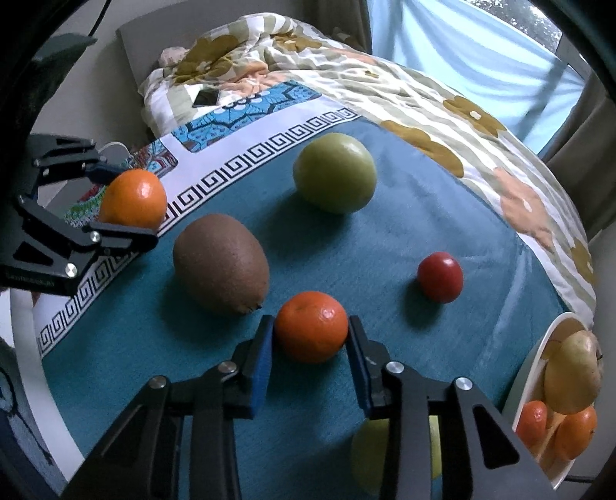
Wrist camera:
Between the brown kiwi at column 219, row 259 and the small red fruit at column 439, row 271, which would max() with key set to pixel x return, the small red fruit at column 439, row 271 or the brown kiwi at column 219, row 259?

the small red fruit

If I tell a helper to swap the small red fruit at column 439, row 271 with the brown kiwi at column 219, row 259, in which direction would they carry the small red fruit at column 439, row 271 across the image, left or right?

left

